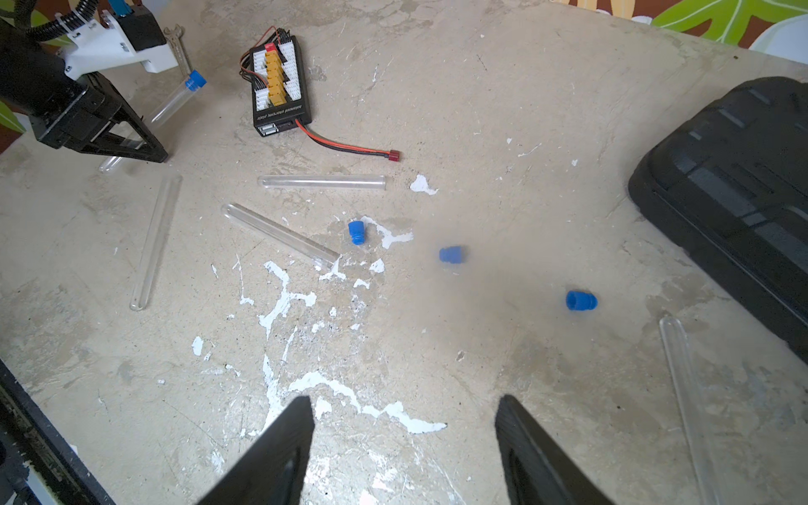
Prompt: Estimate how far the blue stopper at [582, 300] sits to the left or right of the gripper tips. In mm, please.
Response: 152 mm to the right, approximately.

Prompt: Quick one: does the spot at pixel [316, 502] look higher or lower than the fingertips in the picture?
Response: In the picture, the spot at pixel [316, 502] appears lower than the fingertips.

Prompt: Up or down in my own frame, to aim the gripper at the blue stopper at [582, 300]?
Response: Move down.

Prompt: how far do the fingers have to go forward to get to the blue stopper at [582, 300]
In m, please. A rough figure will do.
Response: Roughly 0.14 m ahead of the tips.

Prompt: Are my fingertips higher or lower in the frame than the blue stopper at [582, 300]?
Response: In the frame, the fingertips appear lower than the blue stopper at [582, 300].

